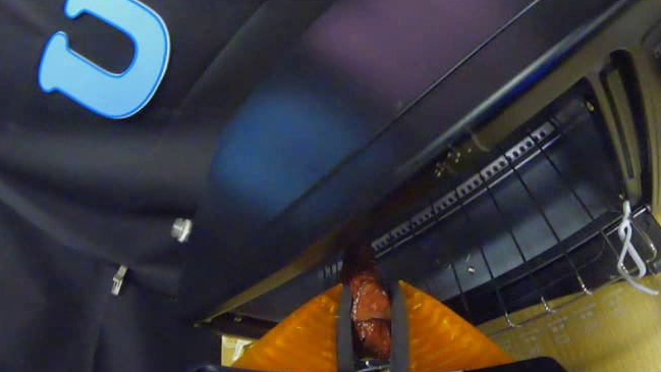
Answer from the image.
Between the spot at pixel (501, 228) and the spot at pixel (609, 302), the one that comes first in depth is the spot at pixel (609, 302).
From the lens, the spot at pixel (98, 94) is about 57.7 centimetres away.
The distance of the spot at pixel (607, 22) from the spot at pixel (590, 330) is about 21.0 centimetres.
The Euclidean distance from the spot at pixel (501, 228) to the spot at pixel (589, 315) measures 11.1 centimetres.
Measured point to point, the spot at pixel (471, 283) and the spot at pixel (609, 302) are 11.5 centimetres apart.
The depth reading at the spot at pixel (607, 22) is 5.3 centimetres.
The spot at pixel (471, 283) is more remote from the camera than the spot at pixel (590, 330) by 9.3 centimetres.
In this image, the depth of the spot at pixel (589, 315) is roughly 15.5 centimetres.
